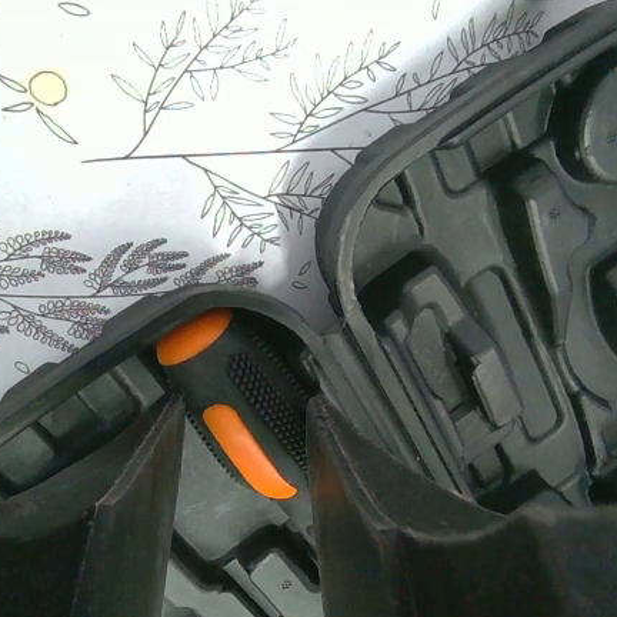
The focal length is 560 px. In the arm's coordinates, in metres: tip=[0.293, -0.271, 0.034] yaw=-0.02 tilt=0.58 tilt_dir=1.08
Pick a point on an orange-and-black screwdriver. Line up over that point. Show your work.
Orange-and-black screwdriver: pixel (244, 397)
Going straight down, the gripper lands at: (241, 406)
Gap right in the image ≈ 0.000 m
Gap up in the image ≈ 0.003 m
Image right, in the arm's axes = (cos(yaw), sin(yaw)) = (cos(-0.02), sin(-0.02)) = (1.000, -0.020)
Image up, in the arm's axes = (-sin(yaw), cos(yaw)) = (0.020, 1.000)
Move = gap right × image right + gap up × image up = 0.000 × (1.000, -0.020) + 0.003 × (0.020, 1.000) = (0.000, 0.003) m
Goal = tip + move = (0.293, -0.271) + (0.000, 0.003) = (0.293, -0.268) m
Length of the move = √(0.000² + 0.003²) = 0.003 m
Already lined up (within 0.02 m)? 0.003 < 0.02, so yes
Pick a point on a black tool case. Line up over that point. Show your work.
Black tool case: pixel (514, 243)
Going straight down, the gripper lands at: (241, 406)
Gap right in the image ≈ 0.093 m
Gap up in the image ≈ 0.037 m
Image right, in the arm's axes = (cos(yaw), sin(yaw)) = (cos(-0.02), sin(-0.02)) = (1.000, -0.020)
Image up, in the arm's axes = (-sin(yaw), cos(yaw)) = (0.020, 1.000)
Move = gap right × image right + gap up × image up = 0.093 × (1.000, -0.020) + 0.037 × (0.020, 1.000) = (0.094, 0.035) m
Goal = tip + move = (0.293, -0.271) + (0.094, 0.035) = (0.387, -0.236) m
Length of the move = √(0.094² + 0.035²) = 0.100 m
Already lined up (within 0.02 m)? 0.100 ≥ 0.02, so no
